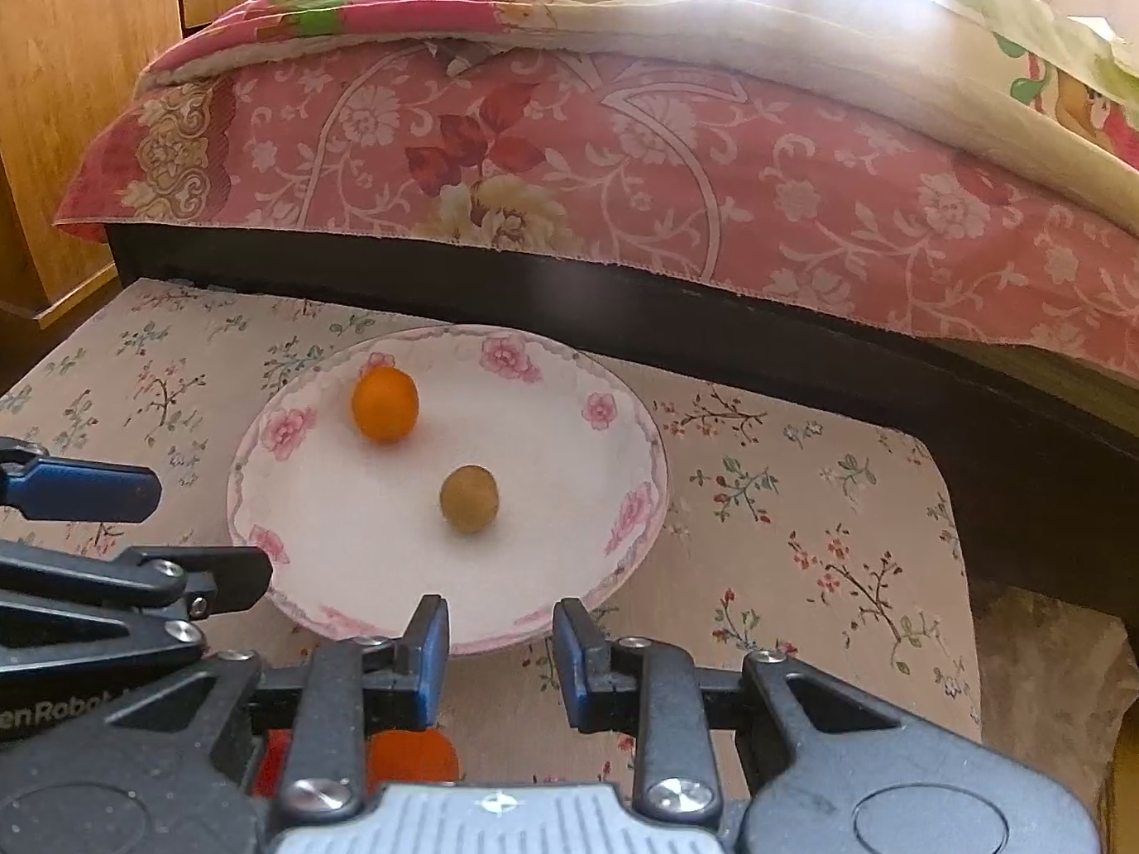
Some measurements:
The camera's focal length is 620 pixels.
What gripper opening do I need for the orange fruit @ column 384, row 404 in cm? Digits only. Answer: 3.1
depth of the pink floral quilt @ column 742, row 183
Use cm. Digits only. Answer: 26.8
